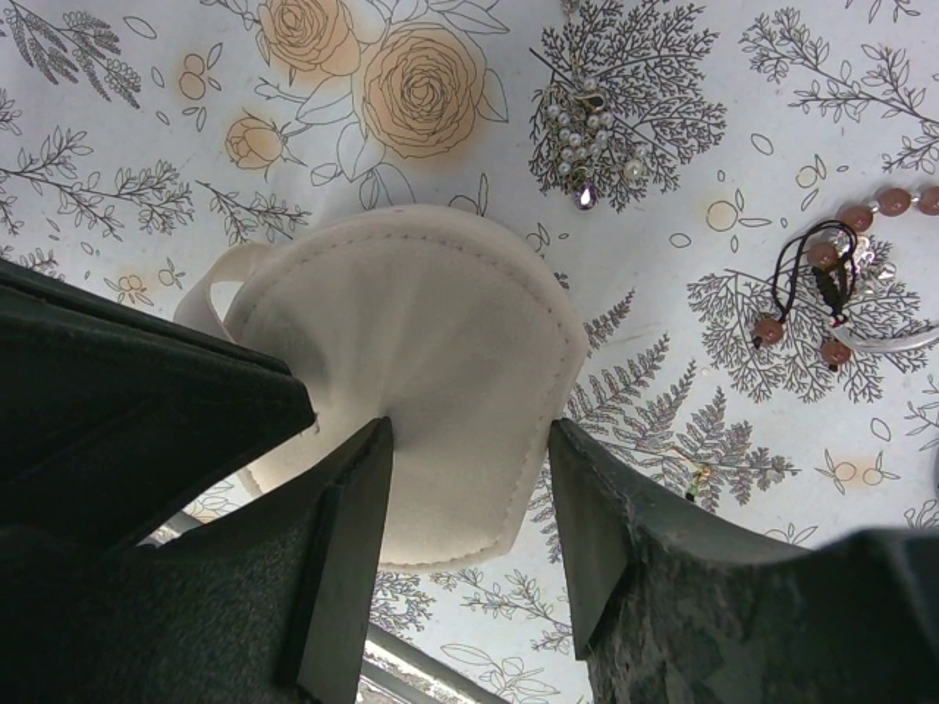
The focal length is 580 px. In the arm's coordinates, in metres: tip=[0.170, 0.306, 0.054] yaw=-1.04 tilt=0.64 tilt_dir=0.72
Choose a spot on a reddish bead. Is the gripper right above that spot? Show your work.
Reddish bead: at (856, 216)
Where the gripper would land: (472, 430)
Error right in the image ~ 0.106 m
Error up in the image ~ 0.052 m
Image right, in the arm's axes = (cos(yaw), sin(yaw)) = (cos(-1.04), sin(-1.04)) = (0.506, -0.862)
Image up, in the arm's axes = (-sin(yaw), cos(yaw)) = (0.862, 0.506)
Move = error right * image right + error up * image up = 0.106 * (0.506, -0.862) + 0.052 * (0.862, 0.506) = (0.098, -0.065) m
New position = tip + move = (0.170, 0.306) + (0.098, -0.065) = (0.268, 0.241) m
Distance to move = sqrt(0.098**2 + (-0.065)**2) = 0.118 m
Lined up (within 0.02 m)? 0.118 >= 0.02, so no
